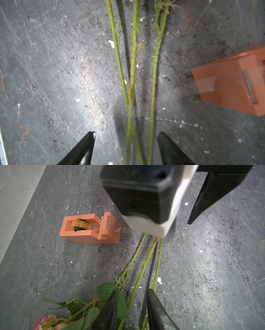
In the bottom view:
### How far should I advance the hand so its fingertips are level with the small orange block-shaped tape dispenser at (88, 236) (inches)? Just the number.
4.1

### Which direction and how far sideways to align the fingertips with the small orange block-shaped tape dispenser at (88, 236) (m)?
0.084 left

